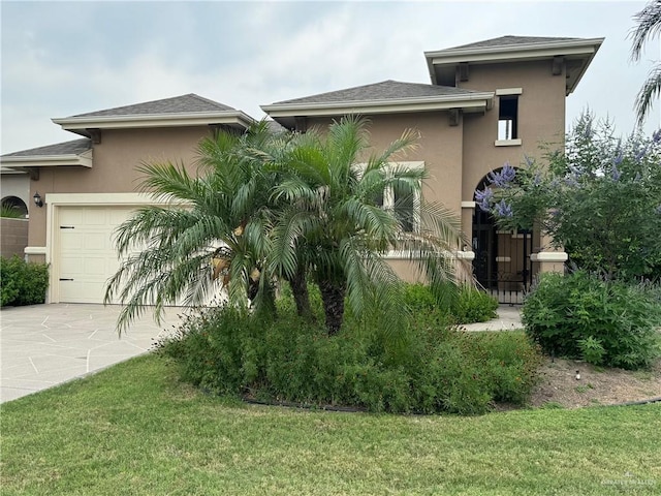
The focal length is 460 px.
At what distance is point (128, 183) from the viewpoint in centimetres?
1270

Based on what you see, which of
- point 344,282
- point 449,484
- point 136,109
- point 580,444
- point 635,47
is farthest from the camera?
point 136,109

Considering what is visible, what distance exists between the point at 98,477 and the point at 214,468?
83 centimetres

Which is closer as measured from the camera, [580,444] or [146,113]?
[580,444]

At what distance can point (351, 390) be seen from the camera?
5.05 meters

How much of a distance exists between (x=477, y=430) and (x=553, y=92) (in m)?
10.1

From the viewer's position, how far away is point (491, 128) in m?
11.8

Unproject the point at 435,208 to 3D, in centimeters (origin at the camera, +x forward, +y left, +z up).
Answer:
(608, -138, 52)

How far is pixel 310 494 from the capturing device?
319 cm

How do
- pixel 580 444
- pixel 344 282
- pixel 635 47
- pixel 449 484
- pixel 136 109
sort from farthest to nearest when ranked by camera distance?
pixel 136 109, pixel 635 47, pixel 344 282, pixel 580 444, pixel 449 484

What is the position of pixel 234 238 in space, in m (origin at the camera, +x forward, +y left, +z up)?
(5.64, 1.16, 0.12)

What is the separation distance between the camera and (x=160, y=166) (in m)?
5.88

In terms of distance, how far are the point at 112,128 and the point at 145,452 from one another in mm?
10891

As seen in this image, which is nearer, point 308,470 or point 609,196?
point 308,470

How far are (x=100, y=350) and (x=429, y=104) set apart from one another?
865cm

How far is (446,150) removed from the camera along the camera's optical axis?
446 inches

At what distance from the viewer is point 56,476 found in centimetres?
345

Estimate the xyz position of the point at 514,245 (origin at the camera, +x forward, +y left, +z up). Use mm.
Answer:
(15000, -5972, 84)

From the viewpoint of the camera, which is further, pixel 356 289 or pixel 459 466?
pixel 356 289

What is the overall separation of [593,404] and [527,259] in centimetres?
919

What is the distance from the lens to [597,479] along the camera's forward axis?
3.41 metres

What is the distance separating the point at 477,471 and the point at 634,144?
5562 mm

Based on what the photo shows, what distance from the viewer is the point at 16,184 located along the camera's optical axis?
16.4 metres
